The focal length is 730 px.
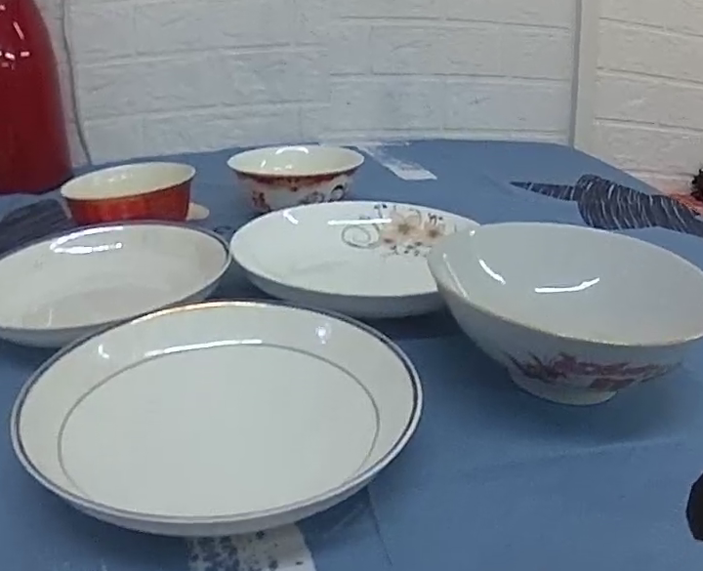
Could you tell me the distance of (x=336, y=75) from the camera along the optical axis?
2.979 feet

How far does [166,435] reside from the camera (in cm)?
30.7

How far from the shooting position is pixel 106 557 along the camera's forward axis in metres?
0.247

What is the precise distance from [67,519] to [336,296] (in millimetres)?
188

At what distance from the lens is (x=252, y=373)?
35.1 cm

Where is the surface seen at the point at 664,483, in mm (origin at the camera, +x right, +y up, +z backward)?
(141, -82, -295)

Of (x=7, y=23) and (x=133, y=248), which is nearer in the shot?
(x=133, y=248)

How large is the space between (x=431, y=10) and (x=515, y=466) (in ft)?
2.419

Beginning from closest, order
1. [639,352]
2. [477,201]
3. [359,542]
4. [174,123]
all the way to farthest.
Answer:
[359,542], [639,352], [477,201], [174,123]

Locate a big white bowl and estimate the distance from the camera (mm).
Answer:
(579, 309), 400 mm

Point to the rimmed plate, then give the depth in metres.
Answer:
[218,417], 0.321 metres

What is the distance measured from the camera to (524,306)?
1.318ft

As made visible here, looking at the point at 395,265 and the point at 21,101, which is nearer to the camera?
the point at 395,265

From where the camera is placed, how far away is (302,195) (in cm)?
57.7

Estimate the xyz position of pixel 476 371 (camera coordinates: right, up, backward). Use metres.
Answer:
(0.067, -0.044, -0.384)

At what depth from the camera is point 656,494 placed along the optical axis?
11.34 inches

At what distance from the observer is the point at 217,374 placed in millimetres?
351

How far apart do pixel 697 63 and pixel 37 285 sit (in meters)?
0.981
